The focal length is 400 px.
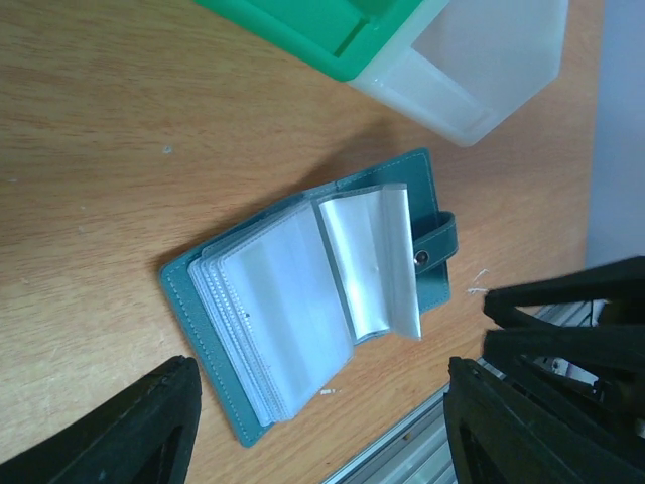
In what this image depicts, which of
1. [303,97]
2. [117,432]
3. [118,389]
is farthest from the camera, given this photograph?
[303,97]

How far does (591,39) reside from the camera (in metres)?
0.520

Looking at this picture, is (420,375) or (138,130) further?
(420,375)

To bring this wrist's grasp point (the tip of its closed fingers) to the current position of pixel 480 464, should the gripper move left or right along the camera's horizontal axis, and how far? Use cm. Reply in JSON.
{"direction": "right", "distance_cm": 3.3}

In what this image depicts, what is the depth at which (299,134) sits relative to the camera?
0.664 feet

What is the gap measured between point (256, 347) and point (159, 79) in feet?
0.390

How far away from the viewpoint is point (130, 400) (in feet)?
0.232

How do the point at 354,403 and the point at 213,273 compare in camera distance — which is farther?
the point at 354,403

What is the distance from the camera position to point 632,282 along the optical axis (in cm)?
18.0

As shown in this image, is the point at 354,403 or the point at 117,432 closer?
the point at 117,432

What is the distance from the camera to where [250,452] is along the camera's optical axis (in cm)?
20.2

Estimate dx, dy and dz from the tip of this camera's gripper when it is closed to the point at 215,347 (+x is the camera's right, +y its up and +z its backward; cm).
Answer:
(-4.6, -1.3, -7.6)

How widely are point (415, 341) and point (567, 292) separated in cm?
13.1

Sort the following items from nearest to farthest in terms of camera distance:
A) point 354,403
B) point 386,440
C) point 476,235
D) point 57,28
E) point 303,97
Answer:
point 57,28 < point 303,97 < point 354,403 < point 386,440 < point 476,235

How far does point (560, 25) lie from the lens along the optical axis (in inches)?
8.80

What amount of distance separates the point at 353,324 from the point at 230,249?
0.093 metres

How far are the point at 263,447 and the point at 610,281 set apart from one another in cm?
19.0

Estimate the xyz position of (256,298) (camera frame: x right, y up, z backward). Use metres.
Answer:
(-0.028, -0.027, -0.175)

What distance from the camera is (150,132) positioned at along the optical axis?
15.2 centimetres

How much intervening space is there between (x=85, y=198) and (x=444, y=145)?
24.6cm

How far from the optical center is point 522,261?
434 millimetres

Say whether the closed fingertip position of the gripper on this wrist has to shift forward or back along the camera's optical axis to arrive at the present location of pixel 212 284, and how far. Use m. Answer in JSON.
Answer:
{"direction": "forward", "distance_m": 0.068}

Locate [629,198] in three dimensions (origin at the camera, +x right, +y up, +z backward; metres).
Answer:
(0.469, 0.062, -0.591)

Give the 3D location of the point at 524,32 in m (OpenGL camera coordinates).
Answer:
(0.118, 0.119, -0.225)

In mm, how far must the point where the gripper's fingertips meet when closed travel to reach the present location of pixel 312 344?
111

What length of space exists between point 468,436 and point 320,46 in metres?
0.147

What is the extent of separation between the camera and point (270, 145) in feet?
0.626
